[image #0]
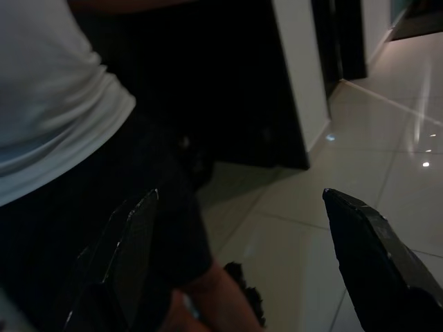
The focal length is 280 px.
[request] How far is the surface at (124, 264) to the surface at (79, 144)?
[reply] ~28.7 cm
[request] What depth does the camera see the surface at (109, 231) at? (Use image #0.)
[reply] ~8.1 cm
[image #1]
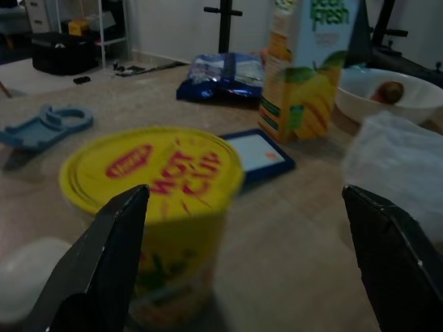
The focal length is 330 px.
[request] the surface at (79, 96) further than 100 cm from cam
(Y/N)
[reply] N
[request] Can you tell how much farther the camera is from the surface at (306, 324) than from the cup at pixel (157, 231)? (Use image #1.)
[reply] ~7.4 cm
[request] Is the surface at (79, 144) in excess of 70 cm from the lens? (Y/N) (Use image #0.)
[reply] N
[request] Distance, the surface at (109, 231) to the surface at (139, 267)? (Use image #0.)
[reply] ~1.5 cm
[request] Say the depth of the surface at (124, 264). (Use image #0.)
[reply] ~7.6 cm
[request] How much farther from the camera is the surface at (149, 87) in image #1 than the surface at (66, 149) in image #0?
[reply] 24.9 cm
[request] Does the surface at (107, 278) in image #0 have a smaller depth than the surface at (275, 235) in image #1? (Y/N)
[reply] Y
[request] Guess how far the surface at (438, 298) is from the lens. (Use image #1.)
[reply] ~6.3 cm
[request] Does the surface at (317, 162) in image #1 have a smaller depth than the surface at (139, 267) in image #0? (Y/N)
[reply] N
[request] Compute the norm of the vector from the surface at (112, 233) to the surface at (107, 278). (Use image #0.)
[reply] ~1.5 cm
